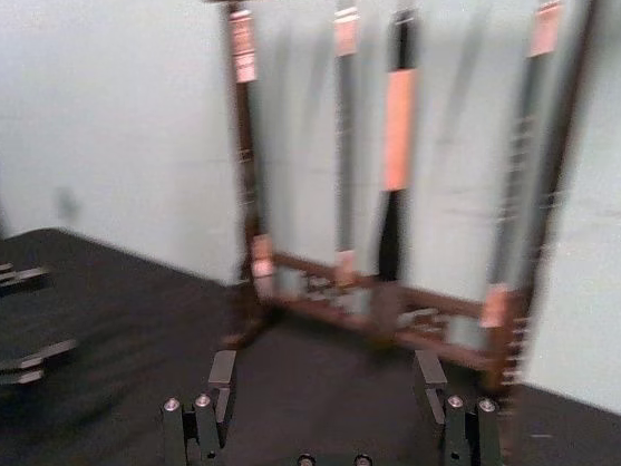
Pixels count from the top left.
how much further back is pixel (x=314, y=203) compared to pixel (x=448, y=321)
a) 15.0 centimeters
b) 9.4 centimeters
Answer: b) 9.4 centimeters
How much distance separates the camera from pixel (x=34, y=76)?
a) 32.7 centimeters
b) 64.1 centimeters
Answer: b) 64.1 centimeters
Looking at this photo, what's the depth of pixel (x=99, y=188)?
a) 67.0 centimeters
b) 138.4 centimeters
Answer: a) 67.0 centimeters
the camera and pixel (x=126, y=238) more than 49 centimeters apart?
a) No
b) Yes
Answer: b) Yes
